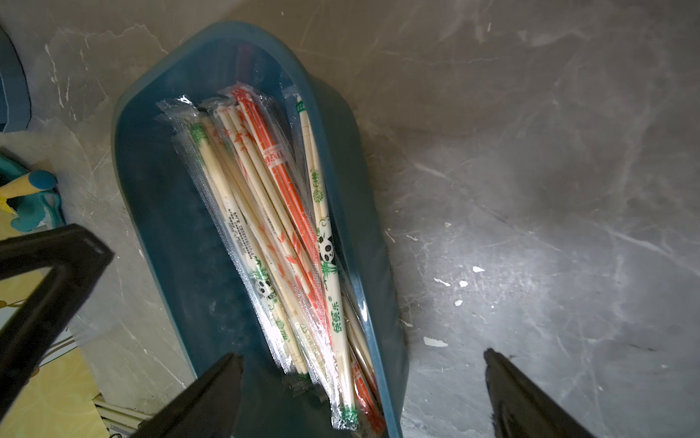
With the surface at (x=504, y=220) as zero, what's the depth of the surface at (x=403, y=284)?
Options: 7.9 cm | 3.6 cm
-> 3.6 cm
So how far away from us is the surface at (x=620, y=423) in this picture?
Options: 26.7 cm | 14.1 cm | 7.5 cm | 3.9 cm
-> 14.1 cm
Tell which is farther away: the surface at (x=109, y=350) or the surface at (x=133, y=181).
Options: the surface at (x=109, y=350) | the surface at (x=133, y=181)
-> the surface at (x=109, y=350)
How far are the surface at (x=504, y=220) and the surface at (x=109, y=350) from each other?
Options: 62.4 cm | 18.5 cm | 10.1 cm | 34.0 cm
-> 62.4 cm
